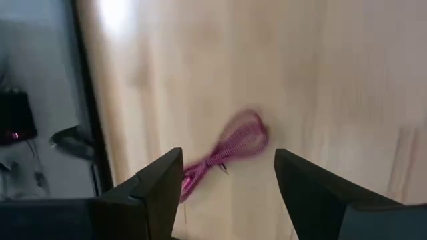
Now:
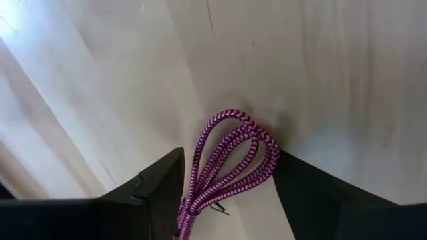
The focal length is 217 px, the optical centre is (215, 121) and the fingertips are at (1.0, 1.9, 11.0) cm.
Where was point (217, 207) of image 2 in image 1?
[222, 167]
